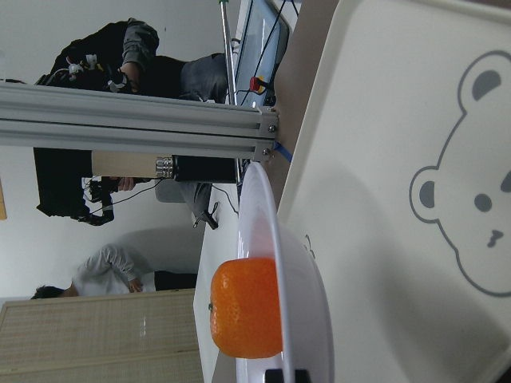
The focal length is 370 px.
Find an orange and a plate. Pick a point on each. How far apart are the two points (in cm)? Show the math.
Orange: at (243, 306), depth ≈ 19.8 cm
Plate: at (307, 341), depth ≈ 15.4 cm
Difference in the image plane ≈ 2.8 cm
Depth difference = 19.8 - 15.4 = 4.4 cm
Total distance = √(difference in the image plane² + depth difference²) = √(2.8² + 4.4²) = 5.2 cm
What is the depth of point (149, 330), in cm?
209.5
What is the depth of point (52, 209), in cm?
113.8
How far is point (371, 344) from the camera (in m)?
0.280
